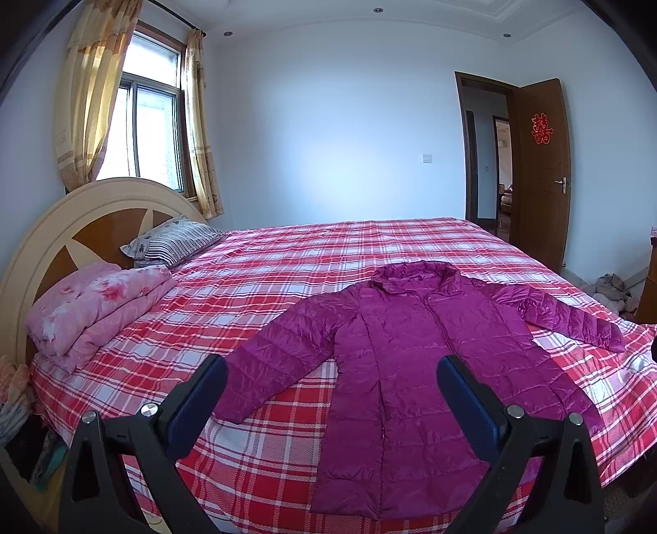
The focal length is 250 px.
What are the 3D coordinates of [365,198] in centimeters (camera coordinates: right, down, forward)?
(33.5, -82.5, 234.1)

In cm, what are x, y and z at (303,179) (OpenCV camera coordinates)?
(-26.5, -100.3, 229.6)

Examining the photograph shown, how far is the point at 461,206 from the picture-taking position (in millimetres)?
2299

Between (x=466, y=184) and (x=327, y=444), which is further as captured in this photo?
(x=466, y=184)

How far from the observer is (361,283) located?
64.8cm

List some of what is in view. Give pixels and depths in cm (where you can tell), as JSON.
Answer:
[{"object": "open brown door", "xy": [541, 173]}, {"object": "red plaid bed", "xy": [287, 263], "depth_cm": 95.4}, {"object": "striped pillow", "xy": [172, 242], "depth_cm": 105.8}, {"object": "wooden headboard", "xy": [82, 214]}, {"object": "folded pink floral quilt", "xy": [95, 304]}]

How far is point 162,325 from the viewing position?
1.888 feet

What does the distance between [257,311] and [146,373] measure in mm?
322

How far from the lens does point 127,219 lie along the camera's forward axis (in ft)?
3.247

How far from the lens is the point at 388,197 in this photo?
2.324 metres

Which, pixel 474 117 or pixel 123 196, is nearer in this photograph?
pixel 123 196

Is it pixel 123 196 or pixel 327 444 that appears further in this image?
pixel 123 196

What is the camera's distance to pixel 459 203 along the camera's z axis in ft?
7.507

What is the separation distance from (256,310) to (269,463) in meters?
0.425

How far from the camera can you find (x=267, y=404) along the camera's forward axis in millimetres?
352

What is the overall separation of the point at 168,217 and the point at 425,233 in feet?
5.017

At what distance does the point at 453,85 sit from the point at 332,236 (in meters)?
2.222

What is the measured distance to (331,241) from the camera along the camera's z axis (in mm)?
1160
